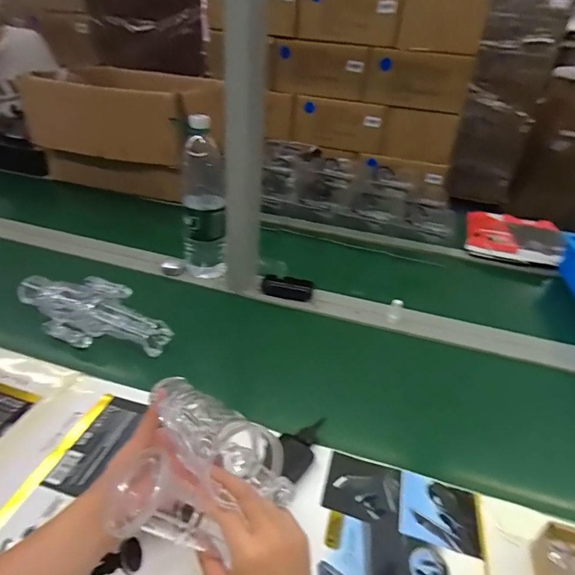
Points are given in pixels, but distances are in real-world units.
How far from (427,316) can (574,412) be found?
307 millimetres

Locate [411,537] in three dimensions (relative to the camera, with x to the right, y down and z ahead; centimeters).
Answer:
(13.9, 27.9, 45.0)

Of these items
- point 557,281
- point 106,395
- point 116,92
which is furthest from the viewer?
point 116,92

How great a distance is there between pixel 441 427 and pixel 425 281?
0.401 m

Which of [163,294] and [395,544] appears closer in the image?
[395,544]

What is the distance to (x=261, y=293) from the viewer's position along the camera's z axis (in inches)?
33.20

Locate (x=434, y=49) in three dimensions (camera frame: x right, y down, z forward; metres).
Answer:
(0.550, -0.892, 1.506)

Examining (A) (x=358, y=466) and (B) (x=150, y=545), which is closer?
(B) (x=150, y=545)

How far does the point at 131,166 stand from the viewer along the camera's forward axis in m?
1.175

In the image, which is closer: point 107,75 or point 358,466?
point 358,466

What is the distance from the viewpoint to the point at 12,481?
0.481 meters

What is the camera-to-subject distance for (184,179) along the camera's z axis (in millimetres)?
1132

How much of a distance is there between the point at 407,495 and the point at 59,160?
133.8 cm

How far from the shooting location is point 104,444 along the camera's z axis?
517 mm

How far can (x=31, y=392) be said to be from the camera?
0.577m

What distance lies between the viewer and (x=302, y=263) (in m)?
1.098

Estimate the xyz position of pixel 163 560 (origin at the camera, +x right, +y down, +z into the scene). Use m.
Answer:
(-0.125, 0.275, 0.405)

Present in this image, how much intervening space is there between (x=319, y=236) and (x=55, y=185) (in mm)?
964

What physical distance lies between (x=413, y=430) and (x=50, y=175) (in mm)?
1365

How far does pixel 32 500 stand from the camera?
1.468ft

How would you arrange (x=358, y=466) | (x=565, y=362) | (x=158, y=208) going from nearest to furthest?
(x=358, y=466)
(x=565, y=362)
(x=158, y=208)

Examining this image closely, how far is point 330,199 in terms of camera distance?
118.2cm

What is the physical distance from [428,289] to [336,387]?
0.408 m
